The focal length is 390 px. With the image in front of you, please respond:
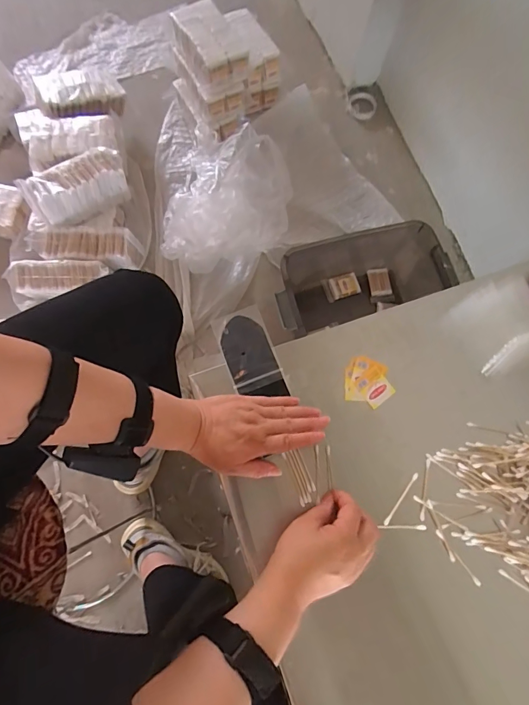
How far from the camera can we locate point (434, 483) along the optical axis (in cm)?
46.7

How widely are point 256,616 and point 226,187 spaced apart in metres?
0.759

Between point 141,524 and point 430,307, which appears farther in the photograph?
point 141,524

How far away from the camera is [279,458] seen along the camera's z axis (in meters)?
0.467

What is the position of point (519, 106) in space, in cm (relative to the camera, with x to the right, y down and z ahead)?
(65.0, -62.8, 98.1)

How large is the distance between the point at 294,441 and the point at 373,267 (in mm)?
696

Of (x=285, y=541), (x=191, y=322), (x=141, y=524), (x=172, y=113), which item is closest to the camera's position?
(x=285, y=541)

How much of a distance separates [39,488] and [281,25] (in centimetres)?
147.8

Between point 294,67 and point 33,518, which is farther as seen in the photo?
point 294,67

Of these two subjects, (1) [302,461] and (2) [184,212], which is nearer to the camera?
(1) [302,461]

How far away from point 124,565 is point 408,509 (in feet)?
2.172

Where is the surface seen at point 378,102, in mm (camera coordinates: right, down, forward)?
(344, -757, 1166)

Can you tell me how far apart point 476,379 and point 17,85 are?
136.7 centimetres

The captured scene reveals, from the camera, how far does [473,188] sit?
112.5cm

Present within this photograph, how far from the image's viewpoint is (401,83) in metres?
1.112

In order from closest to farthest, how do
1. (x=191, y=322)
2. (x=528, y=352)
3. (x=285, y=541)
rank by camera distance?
(x=285, y=541)
(x=528, y=352)
(x=191, y=322)

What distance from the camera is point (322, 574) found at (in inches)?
14.82

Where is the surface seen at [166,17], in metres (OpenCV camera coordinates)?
(-0.295, -1.008, 1.159)

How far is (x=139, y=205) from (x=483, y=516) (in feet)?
3.354

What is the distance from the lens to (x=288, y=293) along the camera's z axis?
84.4cm

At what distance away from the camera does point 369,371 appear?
0.501 m

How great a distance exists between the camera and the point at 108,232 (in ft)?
2.957

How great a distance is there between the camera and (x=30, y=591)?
44.1cm
